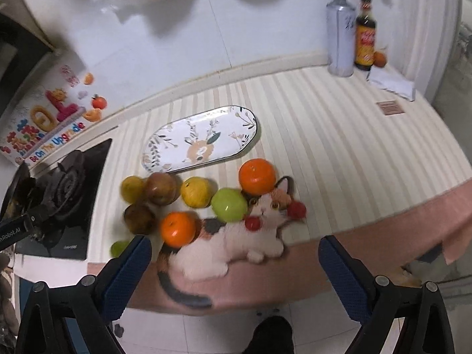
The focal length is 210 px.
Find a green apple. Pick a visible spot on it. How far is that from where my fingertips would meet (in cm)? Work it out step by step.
Where the fingertips would meet: pixel (235, 235), depth ≈ 12.9 cm
Green apple: pixel (229, 203), depth ≈ 32.7 cm
Ahead = object depth - fingertip depth = 32.7 - 12.9 = 19.8 cm
Right of the fingertips ≈ -0.8 cm
Down from the fingertips ≈ 0.4 cm
Distance = √(ahead² + right² + down²) = √(19.8² + (-0.8)² + 0.4²) = 19.8 cm
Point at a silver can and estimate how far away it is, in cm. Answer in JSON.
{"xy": [340, 38], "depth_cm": 38.4}
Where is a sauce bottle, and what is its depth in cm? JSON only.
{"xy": [365, 40], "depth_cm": 39.0}
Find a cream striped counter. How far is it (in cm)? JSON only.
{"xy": [335, 151], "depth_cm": 37.3}
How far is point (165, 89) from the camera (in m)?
0.574
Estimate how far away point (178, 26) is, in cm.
40.9
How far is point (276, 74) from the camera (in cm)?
54.9
